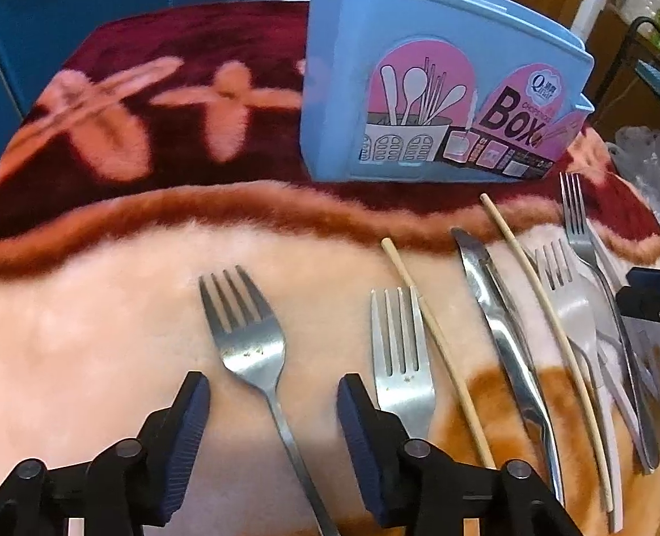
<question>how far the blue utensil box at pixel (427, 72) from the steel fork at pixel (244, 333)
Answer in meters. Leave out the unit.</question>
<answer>0.127</answer>
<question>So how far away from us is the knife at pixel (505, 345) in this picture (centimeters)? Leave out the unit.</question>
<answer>13.9</answer>
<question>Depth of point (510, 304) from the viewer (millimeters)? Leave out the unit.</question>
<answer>152</answer>
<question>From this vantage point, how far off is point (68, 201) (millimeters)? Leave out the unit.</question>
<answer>145</answer>
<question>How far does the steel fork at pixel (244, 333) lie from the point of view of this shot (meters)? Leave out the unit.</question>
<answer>0.119</answer>
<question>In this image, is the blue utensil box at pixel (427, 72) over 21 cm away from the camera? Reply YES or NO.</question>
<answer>NO.</answer>
